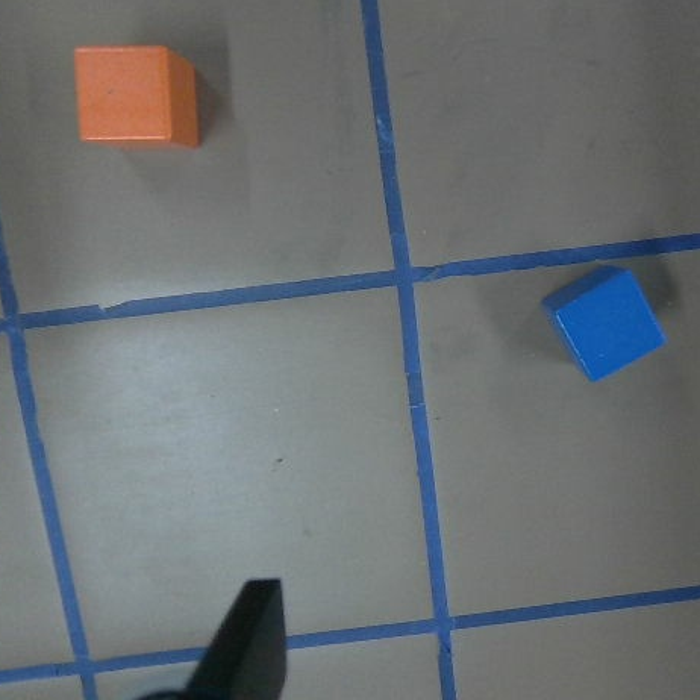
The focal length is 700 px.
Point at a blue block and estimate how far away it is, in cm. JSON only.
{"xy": [600, 314], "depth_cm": 40.0}
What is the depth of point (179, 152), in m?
0.424
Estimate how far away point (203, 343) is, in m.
0.443
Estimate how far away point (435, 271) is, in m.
0.442
